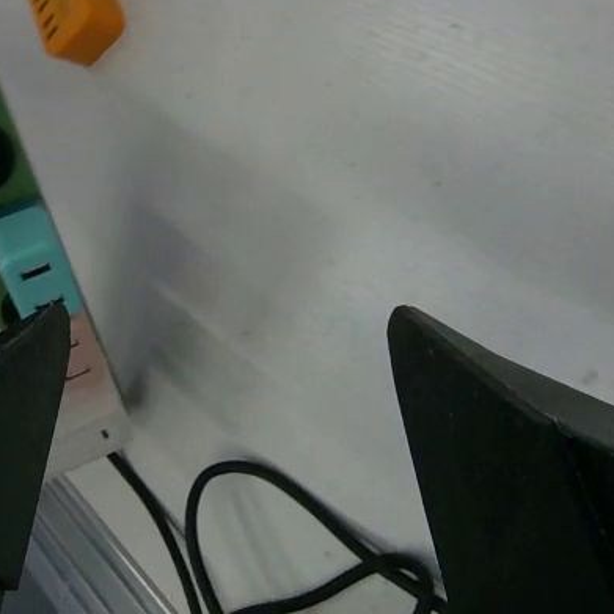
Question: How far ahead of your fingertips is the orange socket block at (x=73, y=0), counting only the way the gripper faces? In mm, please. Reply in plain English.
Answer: Depth-wise, along the approach, the orange socket block at (x=73, y=0) lies in front of the fingers by 288mm.

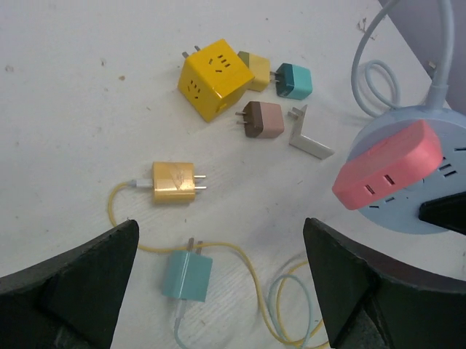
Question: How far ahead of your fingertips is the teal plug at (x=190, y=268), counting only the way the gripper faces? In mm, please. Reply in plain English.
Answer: Depth-wise, along the approach, the teal plug at (x=190, y=268) lies in front of the fingers by 33mm.

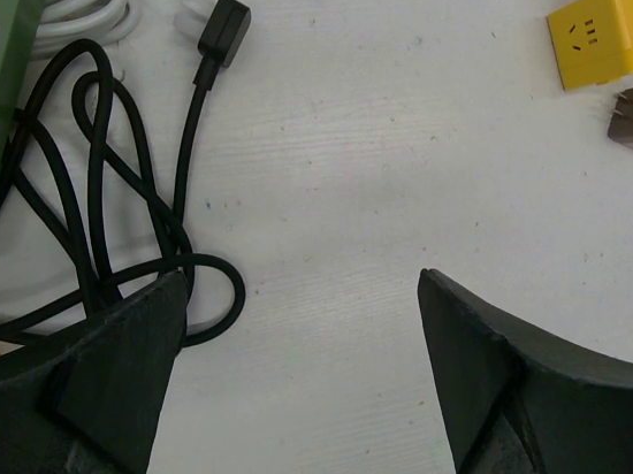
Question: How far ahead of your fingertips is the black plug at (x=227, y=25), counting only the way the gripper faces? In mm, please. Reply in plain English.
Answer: Depth-wise, along the approach, the black plug at (x=227, y=25) lies in front of the fingers by 155mm.

